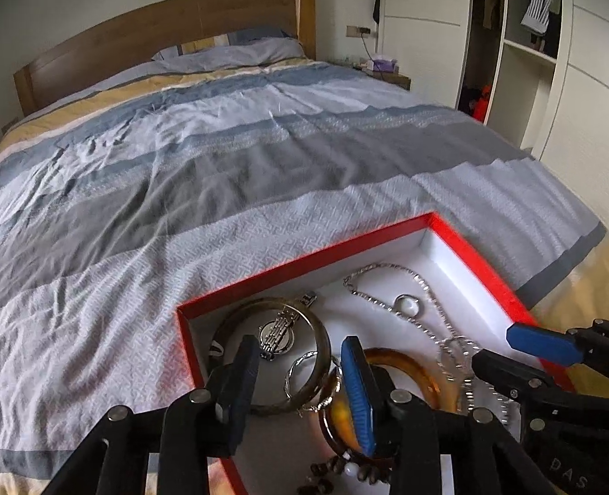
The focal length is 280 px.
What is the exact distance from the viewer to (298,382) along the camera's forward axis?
0.511 ft

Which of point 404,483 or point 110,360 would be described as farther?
point 110,360

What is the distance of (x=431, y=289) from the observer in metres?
0.203

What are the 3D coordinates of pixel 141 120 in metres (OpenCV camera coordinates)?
(-0.421, -0.344, 0.585)

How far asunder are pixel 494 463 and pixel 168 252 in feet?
0.863

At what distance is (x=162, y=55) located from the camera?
107.6 cm

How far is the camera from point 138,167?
371mm

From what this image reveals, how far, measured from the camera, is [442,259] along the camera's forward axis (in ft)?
0.705

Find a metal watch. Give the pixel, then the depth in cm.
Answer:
(278, 335), 17.3 cm

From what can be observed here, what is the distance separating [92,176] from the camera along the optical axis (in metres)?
0.369

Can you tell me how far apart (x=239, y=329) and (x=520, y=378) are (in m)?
0.171

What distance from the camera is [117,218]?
27.5cm

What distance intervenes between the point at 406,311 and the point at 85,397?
25.0 centimetres

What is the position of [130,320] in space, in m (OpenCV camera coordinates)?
(-0.138, 0.055, 0.184)

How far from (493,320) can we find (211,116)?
585mm

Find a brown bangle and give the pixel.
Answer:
(271, 358)

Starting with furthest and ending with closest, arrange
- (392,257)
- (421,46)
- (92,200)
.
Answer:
(421,46), (92,200), (392,257)

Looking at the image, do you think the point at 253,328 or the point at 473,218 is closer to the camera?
the point at 253,328

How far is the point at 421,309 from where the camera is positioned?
19.2cm
